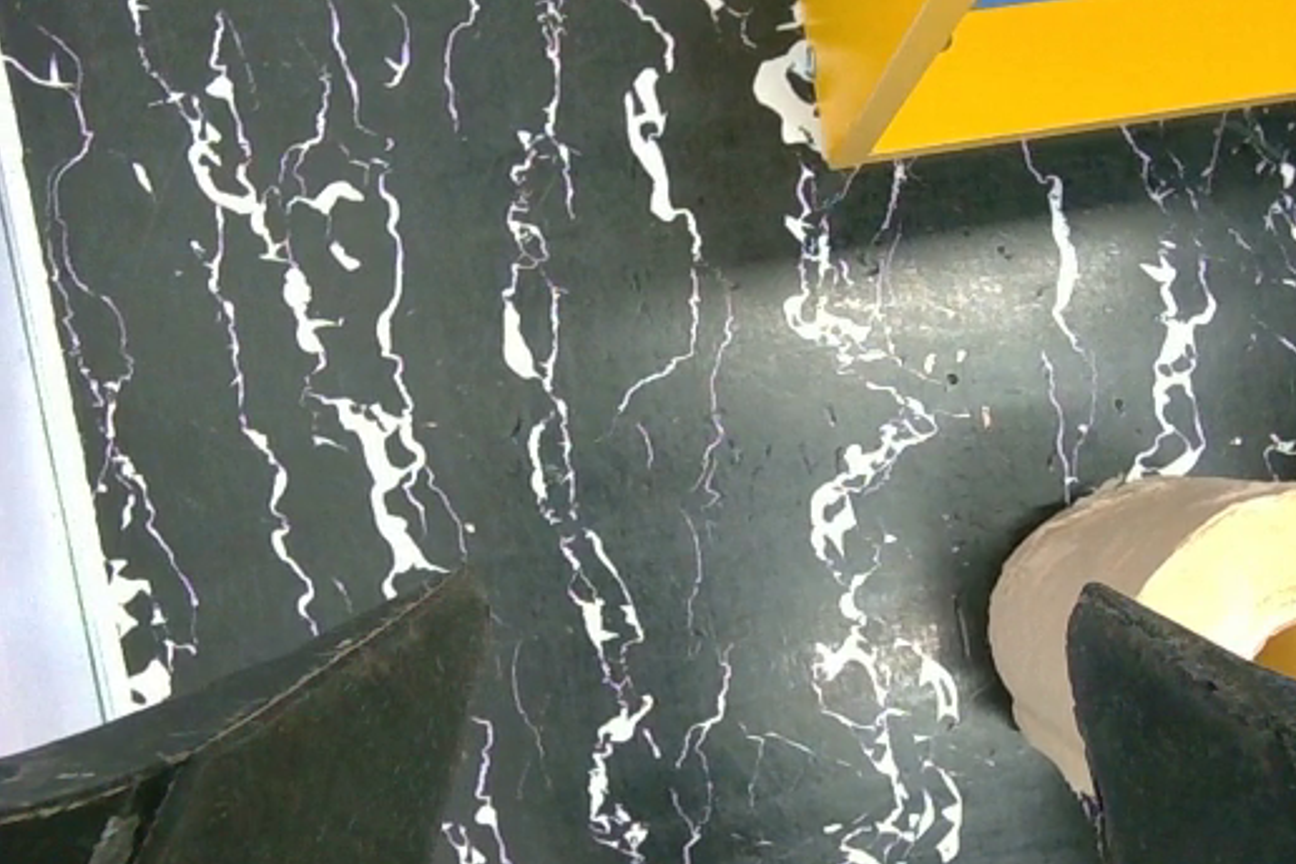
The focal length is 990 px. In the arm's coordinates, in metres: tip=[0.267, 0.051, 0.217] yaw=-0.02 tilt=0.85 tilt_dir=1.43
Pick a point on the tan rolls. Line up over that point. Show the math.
Tan rolls: at (1229, 614)
Going straight down, the gripper lands at: (706, 516)
Error right in the picture ~ 0.132 m
Error up in the picture ~ -0.019 m
Picture right, in the arm's axes = (cos(yaw), sin(yaw)) = (cos(-0.02), sin(-0.02)) = (1.000, -0.020)
Picture up, in the arm's axes = (-sin(yaw), cos(yaw)) = (0.020, 1.000)
Move = error right * picture right + error up * picture up = 0.132 * (1.000, -0.020) + (-0.019) * (0.020, 1.000) = (0.132, -0.022) m
New position = tip + move = (0.267, 0.051) + (0.132, -0.022) = (0.399, 0.029) m
Distance to move = sqrt(0.132**2 + (-0.022)**2) = 0.134 m
Lined up before moving (within 0.02 m)? 0.134 >= 0.02, so no
